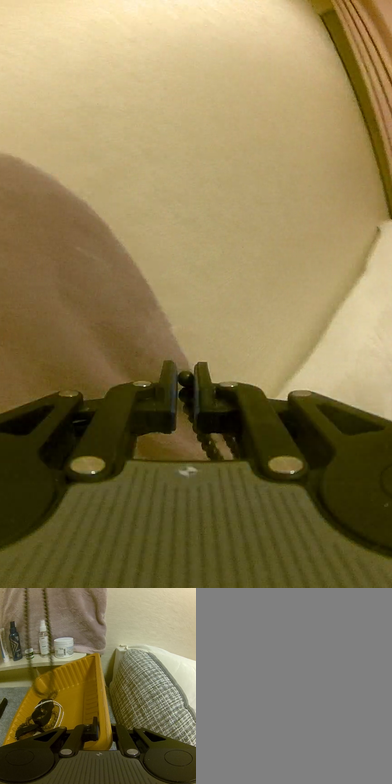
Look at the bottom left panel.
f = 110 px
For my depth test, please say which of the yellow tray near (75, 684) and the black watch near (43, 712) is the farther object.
The yellow tray.
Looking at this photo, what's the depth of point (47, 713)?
21.9 centimeters.
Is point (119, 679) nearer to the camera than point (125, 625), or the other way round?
Point (119, 679).
